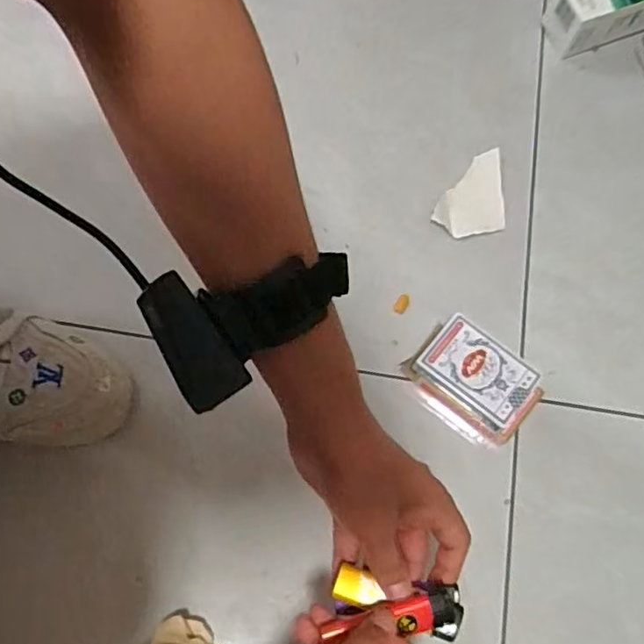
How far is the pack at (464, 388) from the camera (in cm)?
50.4
